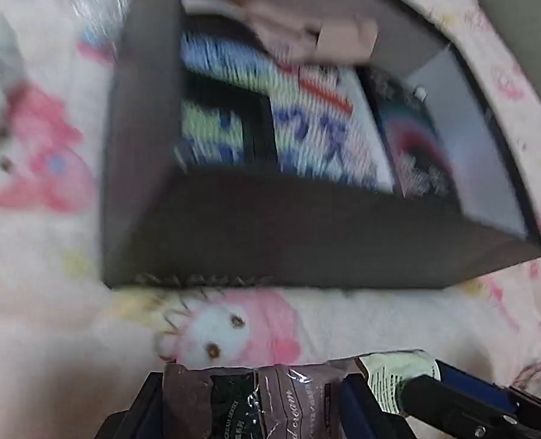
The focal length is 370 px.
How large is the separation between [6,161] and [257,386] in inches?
6.20

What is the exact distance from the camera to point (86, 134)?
180 mm

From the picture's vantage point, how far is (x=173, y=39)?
0.337 ft

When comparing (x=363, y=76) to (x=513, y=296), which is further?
(x=513, y=296)

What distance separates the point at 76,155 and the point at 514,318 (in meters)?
0.432

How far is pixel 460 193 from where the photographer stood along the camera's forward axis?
0.319 m

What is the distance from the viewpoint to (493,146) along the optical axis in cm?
29.1

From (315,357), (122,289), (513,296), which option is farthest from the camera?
(513,296)

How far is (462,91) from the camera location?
0.322m

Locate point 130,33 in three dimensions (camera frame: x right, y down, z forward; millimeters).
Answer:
(-76, -110, 180)

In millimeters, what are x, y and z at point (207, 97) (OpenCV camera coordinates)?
(-33, -68, 192)

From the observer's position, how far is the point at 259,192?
0.367ft

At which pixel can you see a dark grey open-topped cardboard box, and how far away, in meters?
(315, 233), 0.146 meters

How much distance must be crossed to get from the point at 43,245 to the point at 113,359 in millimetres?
63

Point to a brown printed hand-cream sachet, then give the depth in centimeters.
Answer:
(256, 424), 10.3 centimeters

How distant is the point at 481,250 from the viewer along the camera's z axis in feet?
0.687

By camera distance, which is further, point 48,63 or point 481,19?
point 481,19

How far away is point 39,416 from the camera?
11.1 cm

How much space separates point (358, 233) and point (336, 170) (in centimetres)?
8.0
